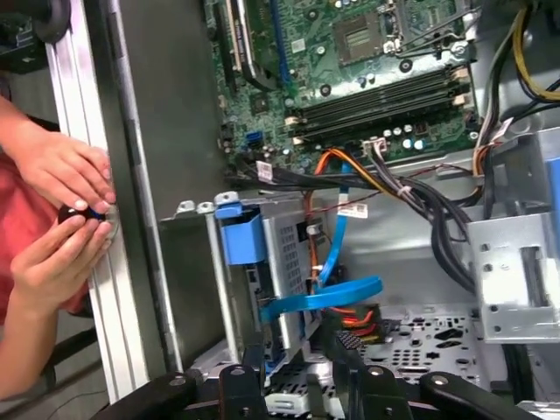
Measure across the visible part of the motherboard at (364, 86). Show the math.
Physical span ≈ 25.0 cm
Edges: (218, 86), (470, 86)
Span in pixels = 470 - 218 = 252 px
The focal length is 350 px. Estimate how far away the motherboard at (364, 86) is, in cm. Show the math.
Depth = focal length * physical span / span in pixels = 350 * 25.0 / 252 = 34.7 cm
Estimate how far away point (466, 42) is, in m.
0.29
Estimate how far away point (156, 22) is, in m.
0.29
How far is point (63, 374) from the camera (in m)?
1.44
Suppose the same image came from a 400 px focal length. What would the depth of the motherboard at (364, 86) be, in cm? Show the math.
Depth = focal length * physical span / span in pixels = 400 * 25.0 / 252 = 39.7 cm
